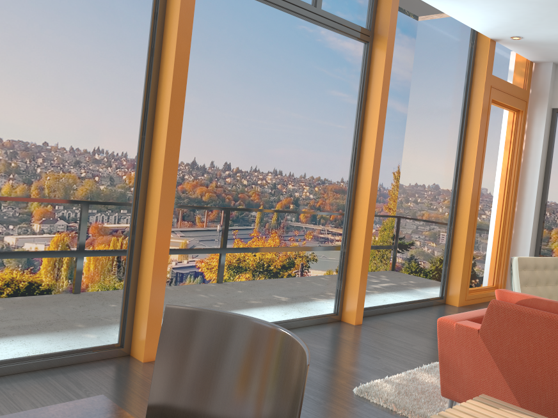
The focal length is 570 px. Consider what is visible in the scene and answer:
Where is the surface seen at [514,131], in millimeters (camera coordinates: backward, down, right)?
(-7343, -1010, 3090)

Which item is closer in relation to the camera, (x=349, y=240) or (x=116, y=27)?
(x=116, y=27)

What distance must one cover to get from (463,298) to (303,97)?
344cm

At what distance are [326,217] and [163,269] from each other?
1.84m

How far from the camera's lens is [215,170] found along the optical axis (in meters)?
4.19

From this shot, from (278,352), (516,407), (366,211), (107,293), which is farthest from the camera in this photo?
(366,211)

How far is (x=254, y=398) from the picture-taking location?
1297 millimetres

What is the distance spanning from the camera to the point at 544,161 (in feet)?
24.2

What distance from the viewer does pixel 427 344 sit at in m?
4.87

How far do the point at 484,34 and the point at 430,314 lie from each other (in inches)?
126

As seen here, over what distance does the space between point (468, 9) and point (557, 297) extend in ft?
9.46

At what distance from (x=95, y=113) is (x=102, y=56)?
0.35 meters

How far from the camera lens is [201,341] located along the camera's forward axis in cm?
139

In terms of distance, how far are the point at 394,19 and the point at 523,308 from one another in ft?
10.8

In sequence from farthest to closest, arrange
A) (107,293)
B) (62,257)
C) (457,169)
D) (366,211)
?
(457,169) > (366,211) > (107,293) > (62,257)

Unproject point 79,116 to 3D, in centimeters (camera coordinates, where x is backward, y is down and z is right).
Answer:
(-343, -56, -120)

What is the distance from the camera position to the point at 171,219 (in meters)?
3.75

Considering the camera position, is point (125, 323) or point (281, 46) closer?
point (125, 323)

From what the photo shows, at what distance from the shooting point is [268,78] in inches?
175

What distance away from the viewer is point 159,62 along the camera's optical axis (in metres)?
3.73

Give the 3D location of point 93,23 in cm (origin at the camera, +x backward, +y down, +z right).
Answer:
(-342, -112, -112)

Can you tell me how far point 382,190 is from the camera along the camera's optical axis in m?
5.67

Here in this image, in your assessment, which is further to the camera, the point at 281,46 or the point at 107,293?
the point at 281,46
